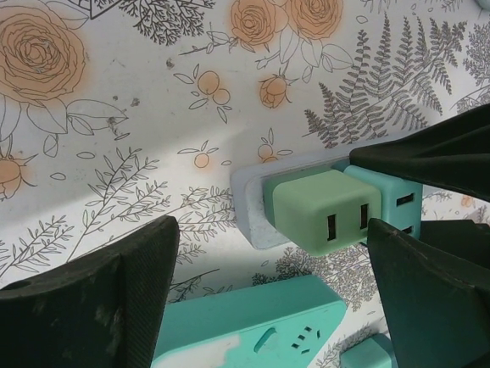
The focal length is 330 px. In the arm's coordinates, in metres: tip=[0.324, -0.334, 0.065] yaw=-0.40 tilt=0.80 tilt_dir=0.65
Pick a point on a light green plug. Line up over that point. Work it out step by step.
Light green plug: at (326, 211)
Where the gripper would land: (244, 206)
Offset right in the image ≈ 0.017 m
Offset up in the image ≈ 0.008 m
Image right, in the arm's axes = (cos(yaw), sin(yaw)) = (cos(-0.40), sin(-0.40)) = (0.921, -0.389)
Image up, in the arm's axes = (-sin(yaw), cos(yaw)) = (0.389, 0.921)
Move = offset right · image right + offset up · image up = 0.017 · (0.921, -0.389) + 0.008 · (0.389, 0.921) = (0.019, 0.001) m
New position = tip + move = (0.324, -0.334) + (0.019, 0.001) = (0.343, -0.333) m
Distance to move = √(0.019² + 0.001²) = 0.019 m
Already lined up (within 0.02 m)? 0.019 < 0.02, so yes
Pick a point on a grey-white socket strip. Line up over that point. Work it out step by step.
Grey-white socket strip: at (251, 205)
Where the gripper would land: (244, 206)
Offset right in the image ≈ 0.003 m
Offset up in the image ≈ 0.001 m
Image right, in the arm's axes = (cos(yaw), sin(yaw)) = (cos(-0.40), sin(-0.40)) = (0.921, -0.389)
Image up, in the arm's axes = (-sin(yaw), cos(yaw)) = (0.389, 0.921)
Move = offset right · image right + offset up · image up = 0.003 · (0.921, -0.389) + 0.001 · (0.389, 0.921) = (0.003, 0.000) m
New position = tip + move = (0.324, -0.334) + (0.003, 0.000) = (0.327, -0.334) m
Distance to move = √(0.003² + 0.000²) = 0.003 m
Already lined up (within 0.02 m)? 0.003 < 0.02, so yes
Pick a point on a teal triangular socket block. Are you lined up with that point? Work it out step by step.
Teal triangular socket block: at (254, 334)
Where the gripper would land: (244, 206)
Offset right in the image ≈ -0.001 m
Offset up in the image ≈ -0.067 m
Image right, in the arm's axes = (cos(yaw), sin(yaw)) = (cos(-0.40), sin(-0.40)) = (0.921, -0.389)
Image up, in the arm's axes = (-sin(yaw), cos(yaw)) = (0.389, 0.921)
Move = offset right · image right + offset up · image up = -0.001 · (0.921, -0.389) + (-0.067) · (0.389, 0.921) = (-0.027, -0.061) m
New position = tip + move = (0.324, -0.334) + (-0.027, -0.061) = (0.297, -0.395) m
Distance to move = √((-0.027)² + (-0.061)²) = 0.067 m
Lined up (within 0.02 m)? 0.067 ≥ 0.02, so no
